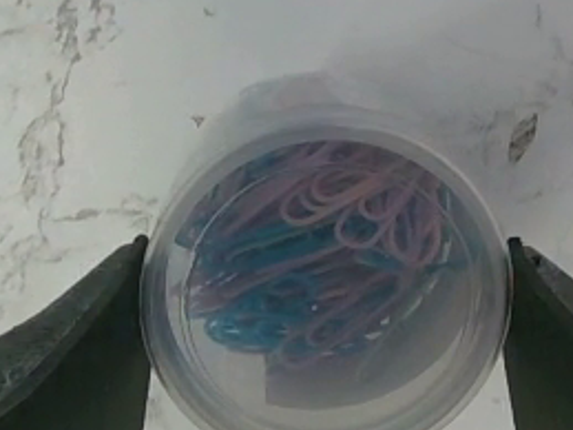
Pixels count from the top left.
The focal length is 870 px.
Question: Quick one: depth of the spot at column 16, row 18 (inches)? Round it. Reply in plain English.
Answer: The camera sees the spot at column 16, row 18 at a depth of 8 in.

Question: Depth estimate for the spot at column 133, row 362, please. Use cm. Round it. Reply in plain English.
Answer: From where the picture was taken, the spot at column 133, row 362 is about 13 cm away.

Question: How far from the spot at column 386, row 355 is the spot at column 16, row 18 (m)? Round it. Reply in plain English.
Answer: The spot at column 16, row 18 and the spot at column 386, row 355 are 0.12 m apart.

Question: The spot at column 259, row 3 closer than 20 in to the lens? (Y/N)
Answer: Y

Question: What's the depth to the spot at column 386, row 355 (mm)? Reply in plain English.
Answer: In this image, the depth of the spot at column 386, row 355 is roughly 147 mm.

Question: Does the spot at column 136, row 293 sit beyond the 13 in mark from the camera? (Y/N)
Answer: N

